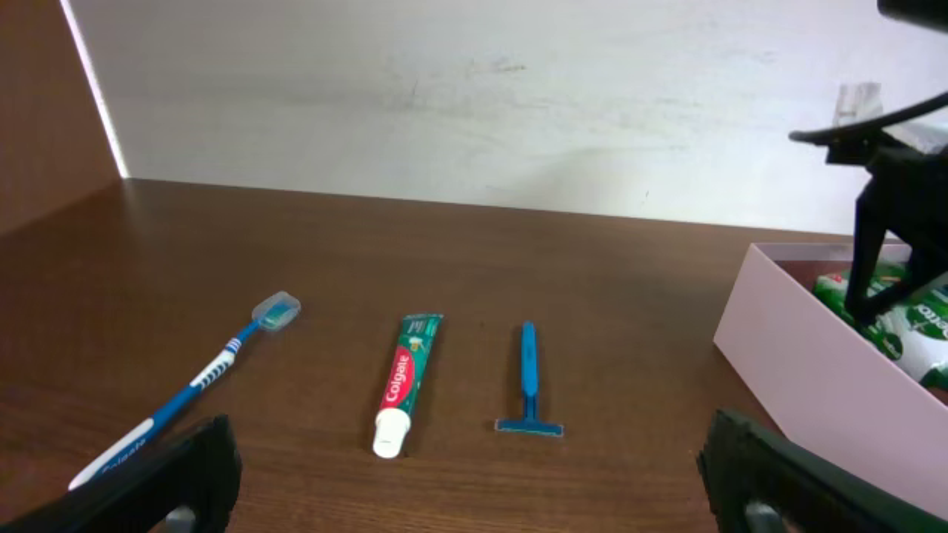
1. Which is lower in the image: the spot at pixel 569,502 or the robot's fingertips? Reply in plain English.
In the image, the spot at pixel 569,502 appears lower than the robot's fingertips.
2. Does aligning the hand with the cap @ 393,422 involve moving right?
no
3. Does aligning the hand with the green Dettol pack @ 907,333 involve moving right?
yes
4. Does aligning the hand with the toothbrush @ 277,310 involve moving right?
no
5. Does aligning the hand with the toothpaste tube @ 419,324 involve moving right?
no
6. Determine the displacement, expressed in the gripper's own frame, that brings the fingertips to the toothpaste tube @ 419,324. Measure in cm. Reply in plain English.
The hand-frame displacement from the fingertips to the toothpaste tube @ 419,324 is 4.4 centimetres left, 13.5 centimetres down and 25.0 centimetres forward.
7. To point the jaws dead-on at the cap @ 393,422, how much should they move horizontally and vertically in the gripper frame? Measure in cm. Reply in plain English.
The alignment correction needed for the cap @ 393,422 in gripper coordinates is 4.9 centimetres left and 13.6 centimetres down.
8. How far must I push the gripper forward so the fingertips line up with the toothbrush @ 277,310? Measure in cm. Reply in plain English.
The fingertips would draw even with the toothbrush @ 277,310 after a forward move of 26.5 centimetres.
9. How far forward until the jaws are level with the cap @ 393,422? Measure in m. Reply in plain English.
The fingertips would draw even with the cap @ 393,422 after a forward move of 0.145 metres.
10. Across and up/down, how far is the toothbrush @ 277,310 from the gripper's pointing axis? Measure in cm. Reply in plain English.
The in-plane displacement from the gripper axis to the toothbrush @ 277,310 amounts to 16.1 centimetres left and 13.1 centimetres down.
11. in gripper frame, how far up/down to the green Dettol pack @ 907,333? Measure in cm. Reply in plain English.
In the gripper frame, the vertical correction needed to align with the green Dettol pack @ 907,333 is 9.8 centimetres down.
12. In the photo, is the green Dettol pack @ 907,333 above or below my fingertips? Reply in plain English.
In the photo, the green Dettol pack @ 907,333 is above the fingertips.
